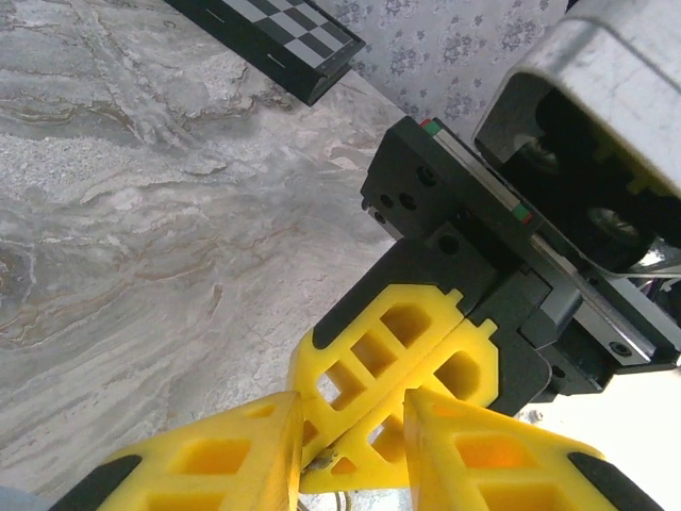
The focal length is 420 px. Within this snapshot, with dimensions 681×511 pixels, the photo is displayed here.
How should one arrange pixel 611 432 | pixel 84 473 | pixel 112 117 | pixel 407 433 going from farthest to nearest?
pixel 611 432
pixel 112 117
pixel 84 473
pixel 407 433

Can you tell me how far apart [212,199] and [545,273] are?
26.7cm

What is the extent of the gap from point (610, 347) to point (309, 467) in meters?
0.092

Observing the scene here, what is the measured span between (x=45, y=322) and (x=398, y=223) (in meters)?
0.190

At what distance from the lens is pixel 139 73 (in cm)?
36.4

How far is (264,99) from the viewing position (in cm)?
44.3

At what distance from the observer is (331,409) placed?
105mm

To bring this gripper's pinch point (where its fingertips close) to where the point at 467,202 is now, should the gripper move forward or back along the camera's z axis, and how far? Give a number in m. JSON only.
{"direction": "forward", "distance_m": 0.018}

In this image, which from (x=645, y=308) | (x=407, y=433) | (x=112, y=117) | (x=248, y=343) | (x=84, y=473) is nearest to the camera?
(x=407, y=433)

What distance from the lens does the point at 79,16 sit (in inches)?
14.44

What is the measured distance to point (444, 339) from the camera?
0.106 metres

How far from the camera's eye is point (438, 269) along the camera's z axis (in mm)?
109

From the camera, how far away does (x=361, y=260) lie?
0.370 metres

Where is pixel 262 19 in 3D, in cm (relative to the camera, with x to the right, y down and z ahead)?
(-9.3, -26.5, 46.4)

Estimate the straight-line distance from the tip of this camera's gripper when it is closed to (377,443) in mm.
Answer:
24

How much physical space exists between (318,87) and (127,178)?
0.267 meters

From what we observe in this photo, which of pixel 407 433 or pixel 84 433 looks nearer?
pixel 407 433

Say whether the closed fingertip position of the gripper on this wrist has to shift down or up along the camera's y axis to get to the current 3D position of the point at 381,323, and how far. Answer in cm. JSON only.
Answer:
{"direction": "up", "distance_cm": 1.8}

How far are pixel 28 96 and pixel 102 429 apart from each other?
0.783ft

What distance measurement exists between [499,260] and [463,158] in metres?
0.030

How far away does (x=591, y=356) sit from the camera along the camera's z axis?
13.3cm

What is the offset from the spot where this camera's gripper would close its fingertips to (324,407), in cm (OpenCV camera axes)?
(-0.7, 0.3, 1.3)

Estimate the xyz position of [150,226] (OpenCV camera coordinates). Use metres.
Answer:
(-0.130, -0.020, 0.278)

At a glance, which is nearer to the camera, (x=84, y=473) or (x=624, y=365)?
(x=624, y=365)

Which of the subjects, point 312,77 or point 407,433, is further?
point 312,77

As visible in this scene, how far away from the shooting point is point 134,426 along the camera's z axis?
20.4 centimetres

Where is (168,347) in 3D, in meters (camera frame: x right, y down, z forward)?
(-0.101, 0.052, 0.236)
